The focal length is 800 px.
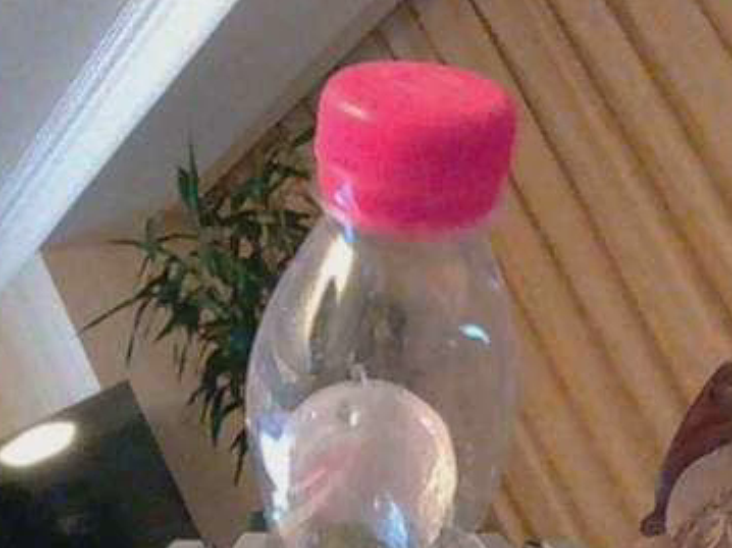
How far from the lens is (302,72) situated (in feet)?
9.05

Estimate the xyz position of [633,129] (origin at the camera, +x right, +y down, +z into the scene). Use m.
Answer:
(0.753, -0.405, 2.343)

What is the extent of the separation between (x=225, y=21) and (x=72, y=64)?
56.4cm

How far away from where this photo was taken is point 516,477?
2644 mm

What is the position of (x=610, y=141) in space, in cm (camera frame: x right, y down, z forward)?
(70.3, -37.7, 238.4)

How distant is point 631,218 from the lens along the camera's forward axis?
2379mm

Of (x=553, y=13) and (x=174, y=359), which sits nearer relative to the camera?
(x=553, y=13)

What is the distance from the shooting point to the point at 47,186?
9.081ft

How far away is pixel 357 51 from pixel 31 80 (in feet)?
3.57

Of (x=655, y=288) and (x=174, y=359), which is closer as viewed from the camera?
(x=655, y=288)

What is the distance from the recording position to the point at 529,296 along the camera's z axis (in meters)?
2.60

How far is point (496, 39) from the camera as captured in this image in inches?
100.94

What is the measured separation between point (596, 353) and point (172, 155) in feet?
5.14

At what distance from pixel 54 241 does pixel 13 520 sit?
1.05 m

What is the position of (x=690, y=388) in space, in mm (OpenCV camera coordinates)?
(939, 335, 2344)

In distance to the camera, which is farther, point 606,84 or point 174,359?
point 174,359

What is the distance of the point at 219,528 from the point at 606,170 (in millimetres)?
1783

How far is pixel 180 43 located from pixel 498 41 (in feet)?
3.21

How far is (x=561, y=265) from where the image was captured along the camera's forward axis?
2.54 m

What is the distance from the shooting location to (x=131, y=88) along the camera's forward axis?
2.42 metres

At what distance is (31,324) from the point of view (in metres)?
2.99
